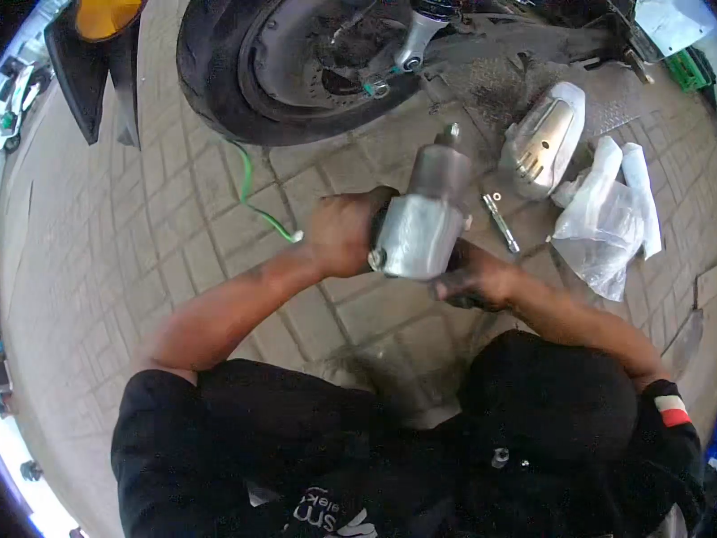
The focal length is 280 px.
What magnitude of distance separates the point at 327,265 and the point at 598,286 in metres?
0.677

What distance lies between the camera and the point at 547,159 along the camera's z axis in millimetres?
479

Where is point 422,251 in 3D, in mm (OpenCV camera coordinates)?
(59, -16, 253)

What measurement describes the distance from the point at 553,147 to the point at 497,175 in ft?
0.547

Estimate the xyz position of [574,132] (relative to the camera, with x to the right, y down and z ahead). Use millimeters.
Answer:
(566, -360, 491)

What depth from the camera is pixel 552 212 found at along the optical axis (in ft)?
1.825

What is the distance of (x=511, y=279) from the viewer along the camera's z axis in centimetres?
27.0

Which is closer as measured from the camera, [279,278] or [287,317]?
[279,278]

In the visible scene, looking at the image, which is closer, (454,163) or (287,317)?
(454,163)

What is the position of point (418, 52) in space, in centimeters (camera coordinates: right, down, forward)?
(6.6, -25.0, 24.0)

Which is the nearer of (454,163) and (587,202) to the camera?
(454,163)

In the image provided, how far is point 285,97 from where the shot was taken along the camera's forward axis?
13.81 inches

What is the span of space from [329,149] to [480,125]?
14.99 inches

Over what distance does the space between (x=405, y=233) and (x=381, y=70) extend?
0.747 ft

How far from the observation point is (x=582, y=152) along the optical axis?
0.531 metres

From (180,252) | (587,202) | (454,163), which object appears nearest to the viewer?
(454,163)

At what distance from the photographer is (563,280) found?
533 millimetres

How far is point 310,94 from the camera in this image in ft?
1.105

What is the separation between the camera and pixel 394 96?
1.625 feet

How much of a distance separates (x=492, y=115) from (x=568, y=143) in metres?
0.213

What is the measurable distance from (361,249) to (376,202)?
0.179 ft

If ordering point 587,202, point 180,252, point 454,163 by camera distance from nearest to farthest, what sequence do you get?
point 454,163 < point 587,202 < point 180,252

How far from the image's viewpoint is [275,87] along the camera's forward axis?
0.322 meters
